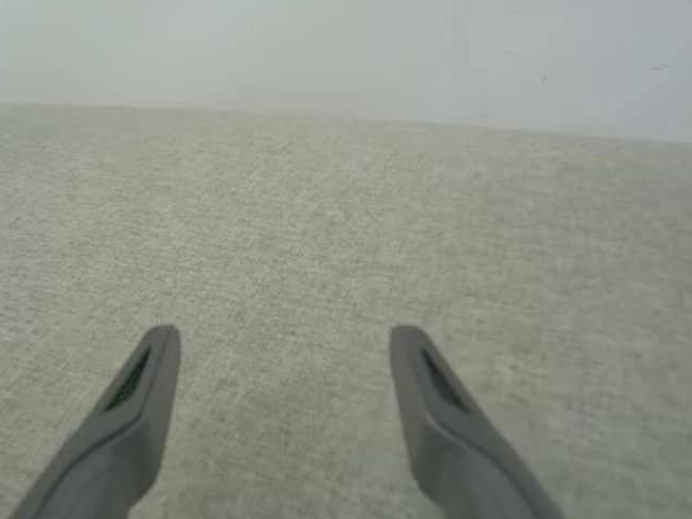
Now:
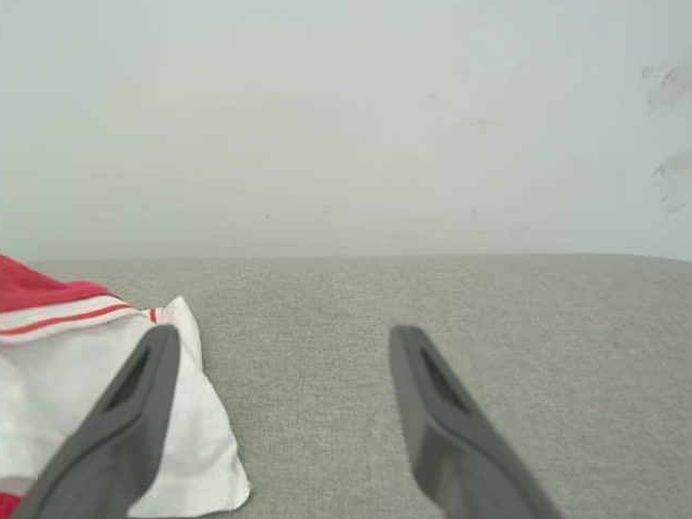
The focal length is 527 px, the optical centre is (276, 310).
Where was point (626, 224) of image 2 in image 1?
out of view
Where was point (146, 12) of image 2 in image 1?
out of view
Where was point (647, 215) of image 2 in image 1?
out of view
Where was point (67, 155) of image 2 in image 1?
out of view
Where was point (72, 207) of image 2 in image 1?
[250, 43]
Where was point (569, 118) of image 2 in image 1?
out of view
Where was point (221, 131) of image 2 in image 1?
out of view
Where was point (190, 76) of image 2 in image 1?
out of view
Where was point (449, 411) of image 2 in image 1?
on the gripper
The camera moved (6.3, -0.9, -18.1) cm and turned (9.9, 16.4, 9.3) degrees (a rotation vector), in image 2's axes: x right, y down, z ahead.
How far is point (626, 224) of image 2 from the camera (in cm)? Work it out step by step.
Same point in image 1: out of view, so can't triangulate
Depth ≈ 57.6 cm
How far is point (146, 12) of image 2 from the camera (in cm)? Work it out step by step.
Same point in image 1: out of view, so can't triangulate
Depth ≈ 50.8 cm
